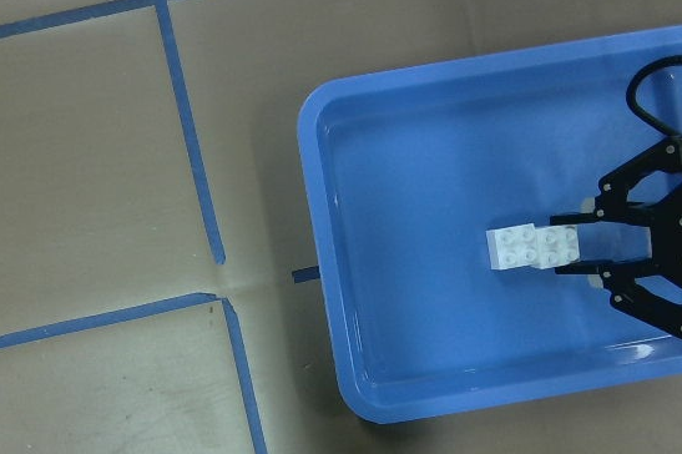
The block at column 531, row 246 measures 34 millimetres across.
In the real world, the longest dimension of the block at column 531, row 246 is about 69 millimetres.
The distance from the camera to the block at column 531, row 246 is 452 millimetres.
The distance from the camera to the tray at column 422, row 336 comes out to 476 millimetres.
